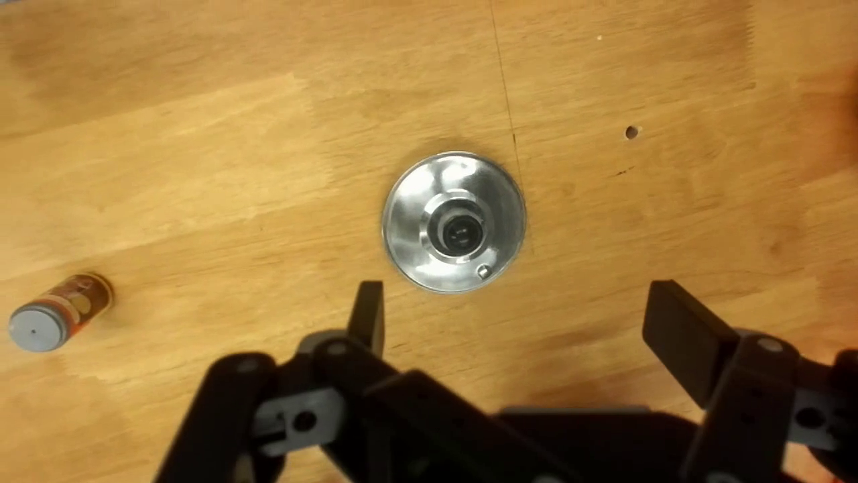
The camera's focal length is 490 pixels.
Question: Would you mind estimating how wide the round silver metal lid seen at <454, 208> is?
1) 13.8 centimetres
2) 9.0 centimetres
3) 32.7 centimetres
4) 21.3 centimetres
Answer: 2

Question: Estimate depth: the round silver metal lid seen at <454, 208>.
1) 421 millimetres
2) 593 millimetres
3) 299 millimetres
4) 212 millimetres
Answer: 3

